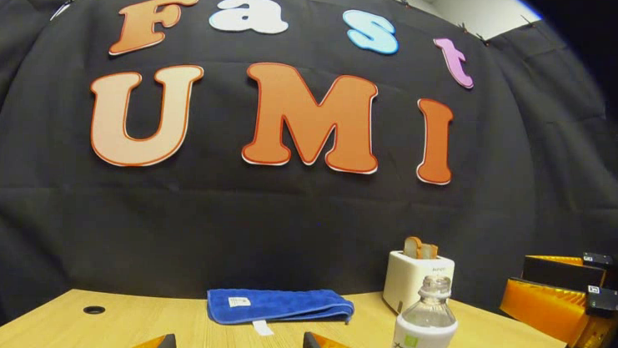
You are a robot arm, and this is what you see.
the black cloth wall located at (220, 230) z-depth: 58.4 centimeters
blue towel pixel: (278, 306)
